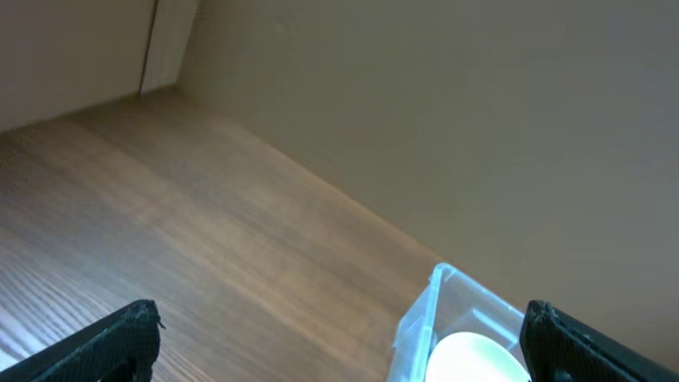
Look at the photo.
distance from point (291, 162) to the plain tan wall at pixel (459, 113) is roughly 15 inches
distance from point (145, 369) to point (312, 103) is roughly 29 inches
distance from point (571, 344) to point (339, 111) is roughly 29 inches
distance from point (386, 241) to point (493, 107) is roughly 13 inches
